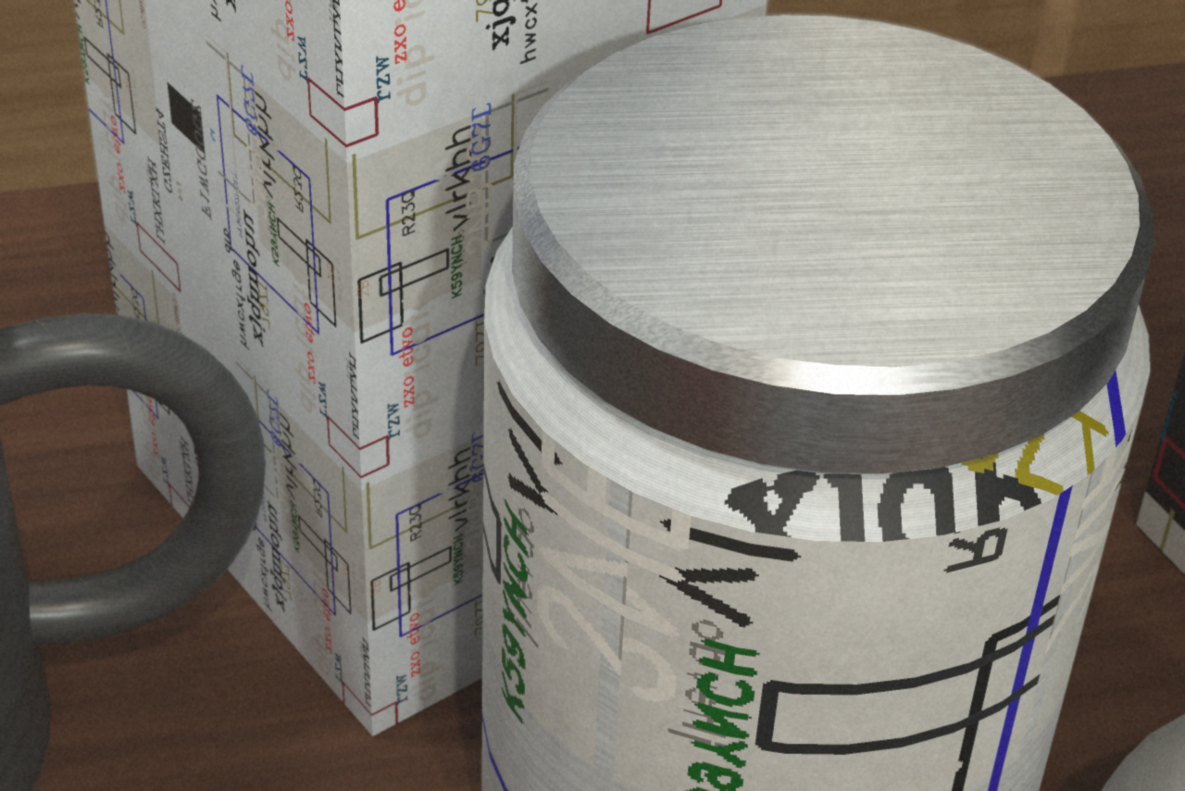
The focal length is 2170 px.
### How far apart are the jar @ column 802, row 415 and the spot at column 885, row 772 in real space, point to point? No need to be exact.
6 cm

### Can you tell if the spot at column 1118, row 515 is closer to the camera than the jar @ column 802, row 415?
no

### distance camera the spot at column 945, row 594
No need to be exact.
24 cm

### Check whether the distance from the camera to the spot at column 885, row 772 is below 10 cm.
no

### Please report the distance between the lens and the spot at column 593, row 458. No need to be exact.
24 cm

